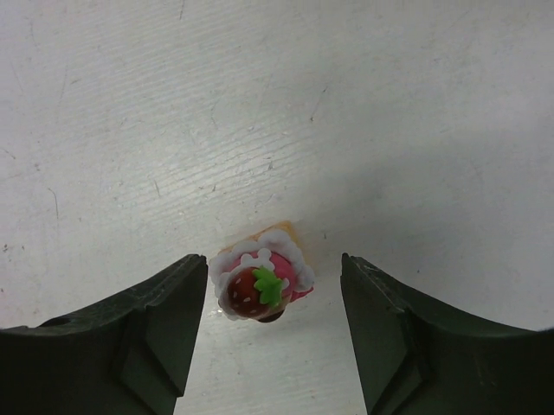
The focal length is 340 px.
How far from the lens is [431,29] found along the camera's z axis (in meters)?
0.189

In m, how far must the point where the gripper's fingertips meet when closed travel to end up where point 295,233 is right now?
0.055

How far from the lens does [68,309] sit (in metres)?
0.218

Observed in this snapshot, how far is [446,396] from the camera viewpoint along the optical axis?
6.2cm

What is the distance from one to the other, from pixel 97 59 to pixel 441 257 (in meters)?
0.237

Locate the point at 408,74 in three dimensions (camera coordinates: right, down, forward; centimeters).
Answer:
(7.5, -7.4, 19.1)

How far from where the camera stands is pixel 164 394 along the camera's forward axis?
0.097m

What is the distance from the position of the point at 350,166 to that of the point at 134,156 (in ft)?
0.426

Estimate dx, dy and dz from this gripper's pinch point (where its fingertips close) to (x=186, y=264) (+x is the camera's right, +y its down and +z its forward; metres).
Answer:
(-0.030, 0.003, -0.024)

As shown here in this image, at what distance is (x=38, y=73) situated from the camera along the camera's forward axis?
209 mm

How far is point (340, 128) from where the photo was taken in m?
0.196

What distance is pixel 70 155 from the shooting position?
21.1cm

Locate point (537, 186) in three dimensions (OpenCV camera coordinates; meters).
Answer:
(0.147, -0.011, 0.189)

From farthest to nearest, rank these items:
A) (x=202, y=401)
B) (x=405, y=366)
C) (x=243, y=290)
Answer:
(x=202, y=401) → (x=243, y=290) → (x=405, y=366)

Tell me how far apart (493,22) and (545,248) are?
130 mm

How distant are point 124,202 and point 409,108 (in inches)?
7.03

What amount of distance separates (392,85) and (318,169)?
63 mm

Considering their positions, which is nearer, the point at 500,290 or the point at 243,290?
the point at 243,290

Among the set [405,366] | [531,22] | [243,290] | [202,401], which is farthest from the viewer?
[202,401]

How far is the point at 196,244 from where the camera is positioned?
20.8cm

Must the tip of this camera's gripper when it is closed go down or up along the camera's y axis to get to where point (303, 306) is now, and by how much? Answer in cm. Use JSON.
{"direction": "down", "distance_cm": 4.2}

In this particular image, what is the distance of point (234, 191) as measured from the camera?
20.4cm

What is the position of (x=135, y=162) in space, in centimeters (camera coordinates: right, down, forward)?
(-8.6, -2.7, 20.8)

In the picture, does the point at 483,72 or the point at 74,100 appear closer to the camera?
the point at 483,72

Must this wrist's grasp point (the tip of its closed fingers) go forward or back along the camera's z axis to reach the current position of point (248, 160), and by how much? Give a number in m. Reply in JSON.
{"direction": "forward", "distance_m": 0.053}

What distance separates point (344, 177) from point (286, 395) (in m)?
0.139
